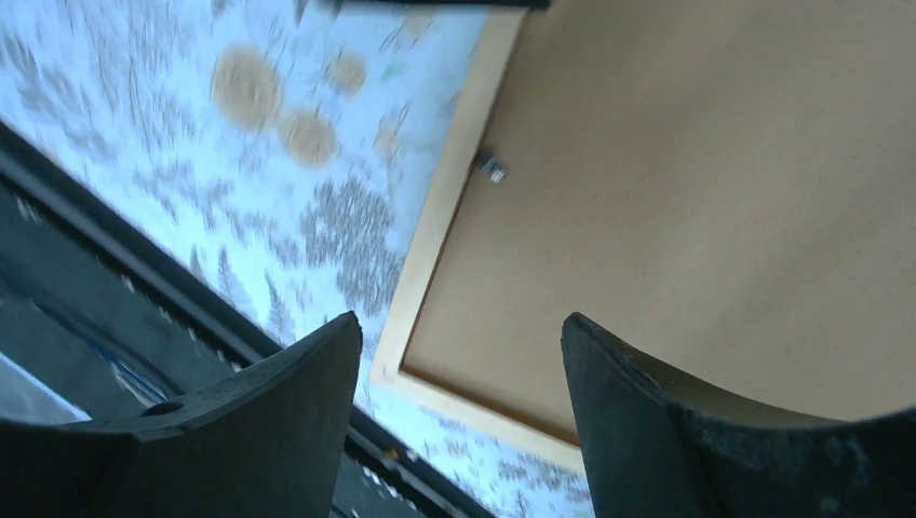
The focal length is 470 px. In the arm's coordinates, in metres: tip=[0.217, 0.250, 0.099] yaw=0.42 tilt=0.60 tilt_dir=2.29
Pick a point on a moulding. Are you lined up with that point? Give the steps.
Moulding: at (447, 216)
Going straight down, the gripper lands at: (499, 245)
Error right in the image ≈ -0.027 m
Error up in the image ≈ 0.014 m
Image right, in the arm's axes = (cos(yaw), sin(yaw)) = (cos(0.42), sin(0.42)) = (0.913, 0.408)
Image up, in the arm's axes = (-sin(yaw), cos(yaw)) = (-0.408, 0.913)
Move = error right × image right + error up × image up = -0.027 × (0.913, 0.408) + 0.014 × (-0.408, 0.913) = (-0.030, 0.002) m
New position = tip + move = (0.217, 0.250) + (-0.030, 0.002) = (0.187, 0.252) m
Distance to move = √((-0.030)² + 0.002²) = 0.030 m
Lined up (within 0.02 m)? 0.030 ≥ 0.02, so no
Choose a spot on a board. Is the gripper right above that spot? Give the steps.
Board: at (701, 216)
Going straight down, the gripper lands at: (499, 245)
Error right in the image ≈ 0.095 m
Error up in the image ≈ 0.018 m
Image right, in the arm's axes = (cos(yaw), sin(yaw)) = (cos(0.42), sin(0.42)) = (0.913, 0.408)
Image up, in the arm's axes = (-sin(yaw), cos(yaw)) = (-0.408, 0.913)
Move = error right × image right + error up × image up = 0.095 × (0.913, 0.408) + 0.018 × (-0.408, 0.913) = (0.079, 0.055) m
New position = tip + move = (0.217, 0.250) + (0.079, 0.055) = (0.296, 0.305) m
Distance to move = √(0.079² + 0.055²) = 0.096 m
Lined up (within 0.02 m)? 0.096 ≥ 0.02, so no
